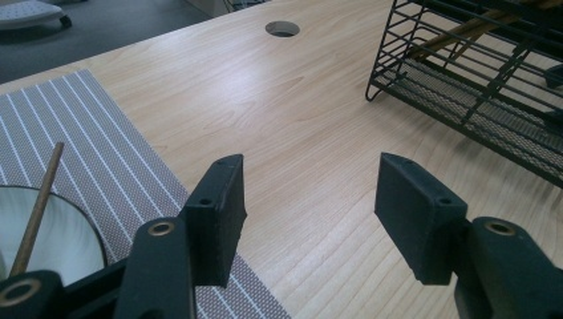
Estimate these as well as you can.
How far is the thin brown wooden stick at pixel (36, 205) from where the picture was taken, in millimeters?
In camera coordinates, the thin brown wooden stick at pixel (36, 205) has a depth of 168 millimeters.
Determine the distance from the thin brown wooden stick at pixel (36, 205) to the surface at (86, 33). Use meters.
The straight-line distance between the thin brown wooden stick at pixel (36, 205) and the surface at (86, 33) is 1.777 meters.
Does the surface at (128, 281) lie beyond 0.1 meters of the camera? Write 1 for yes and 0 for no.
0
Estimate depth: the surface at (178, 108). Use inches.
Relative to the camera, the surface at (178, 108) sits at a depth of 11.4 inches.
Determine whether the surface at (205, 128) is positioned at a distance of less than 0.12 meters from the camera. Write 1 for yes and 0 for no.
0
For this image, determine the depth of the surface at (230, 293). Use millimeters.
The camera is separated from the surface at (230, 293) by 180 millimeters.
